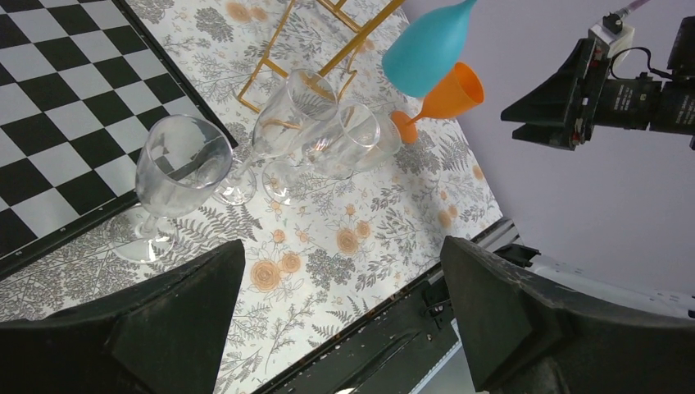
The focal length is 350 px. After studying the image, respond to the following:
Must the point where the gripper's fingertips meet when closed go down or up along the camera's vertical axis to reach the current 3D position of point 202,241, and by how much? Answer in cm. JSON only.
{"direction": "down", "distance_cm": 3.0}

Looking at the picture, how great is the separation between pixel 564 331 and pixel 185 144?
0.787ft

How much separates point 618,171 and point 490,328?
80.2 centimetres

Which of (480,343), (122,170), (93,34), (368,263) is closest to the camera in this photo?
(480,343)

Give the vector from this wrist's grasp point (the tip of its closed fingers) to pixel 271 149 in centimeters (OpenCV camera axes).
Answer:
(-7.7, -7.1, 21.0)

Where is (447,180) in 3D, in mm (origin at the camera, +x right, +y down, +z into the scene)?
(217, -45, 776)

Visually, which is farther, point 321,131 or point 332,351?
point 332,351

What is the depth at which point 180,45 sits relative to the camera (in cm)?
48.9

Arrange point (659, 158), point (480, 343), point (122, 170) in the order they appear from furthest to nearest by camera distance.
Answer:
point (659, 158)
point (122, 170)
point (480, 343)

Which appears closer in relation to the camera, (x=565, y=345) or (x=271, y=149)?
(x=565, y=345)

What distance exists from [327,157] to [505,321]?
323mm

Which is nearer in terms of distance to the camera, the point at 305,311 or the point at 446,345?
the point at 305,311

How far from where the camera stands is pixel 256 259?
45.3cm

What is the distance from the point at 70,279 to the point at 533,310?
15.88 inches

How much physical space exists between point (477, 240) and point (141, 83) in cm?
67.7

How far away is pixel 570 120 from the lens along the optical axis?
429 millimetres

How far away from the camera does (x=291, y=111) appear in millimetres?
300

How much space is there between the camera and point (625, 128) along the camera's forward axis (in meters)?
0.424

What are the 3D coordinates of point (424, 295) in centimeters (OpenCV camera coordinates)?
(12.9, 16.2, 60.7)

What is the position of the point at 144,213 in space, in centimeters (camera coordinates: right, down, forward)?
(-22.9, 1.4, 39.2)

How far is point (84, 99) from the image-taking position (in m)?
0.373

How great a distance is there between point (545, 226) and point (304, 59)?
668 millimetres

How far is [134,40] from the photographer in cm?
42.9

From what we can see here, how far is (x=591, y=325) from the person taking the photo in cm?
6.0

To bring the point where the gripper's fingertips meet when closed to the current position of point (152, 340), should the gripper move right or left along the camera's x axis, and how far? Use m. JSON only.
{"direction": "left", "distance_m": 0.043}

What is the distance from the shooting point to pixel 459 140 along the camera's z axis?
862 millimetres

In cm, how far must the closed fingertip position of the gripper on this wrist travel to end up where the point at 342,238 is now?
40.1
